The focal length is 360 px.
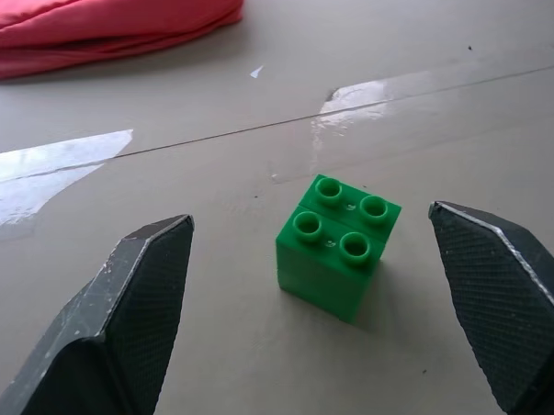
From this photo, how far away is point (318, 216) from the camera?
0.110 meters

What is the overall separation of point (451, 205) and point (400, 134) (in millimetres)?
93

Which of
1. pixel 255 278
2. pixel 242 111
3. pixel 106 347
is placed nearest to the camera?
pixel 106 347

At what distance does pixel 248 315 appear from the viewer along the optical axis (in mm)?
126

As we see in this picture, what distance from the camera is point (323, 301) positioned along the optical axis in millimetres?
121

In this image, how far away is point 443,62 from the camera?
0.215 meters

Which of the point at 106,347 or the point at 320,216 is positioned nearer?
the point at 106,347

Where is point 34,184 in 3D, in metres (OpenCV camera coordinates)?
(-0.113, -0.011, 0.168)

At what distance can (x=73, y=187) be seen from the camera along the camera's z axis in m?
0.165

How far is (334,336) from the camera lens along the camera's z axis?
0.400 ft

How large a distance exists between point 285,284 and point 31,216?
0.116 meters

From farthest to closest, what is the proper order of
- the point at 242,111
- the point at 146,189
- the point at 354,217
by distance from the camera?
1. the point at 242,111
2. the point at 146,189
3. the point at 354,217

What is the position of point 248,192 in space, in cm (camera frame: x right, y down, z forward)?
(-1.2, -0.7, 16.0)

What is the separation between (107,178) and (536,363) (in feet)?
0.549

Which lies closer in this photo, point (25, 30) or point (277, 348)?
point (277, 348)

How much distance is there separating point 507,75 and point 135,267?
0.230 m

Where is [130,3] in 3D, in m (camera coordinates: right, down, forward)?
(-0.085, -0.119, 0.208)

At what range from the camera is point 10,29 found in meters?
0.214

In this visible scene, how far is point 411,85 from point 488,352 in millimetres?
166

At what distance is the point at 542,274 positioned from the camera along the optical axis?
63mm

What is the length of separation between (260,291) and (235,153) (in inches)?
2.84

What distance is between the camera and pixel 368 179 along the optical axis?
6.44 inches
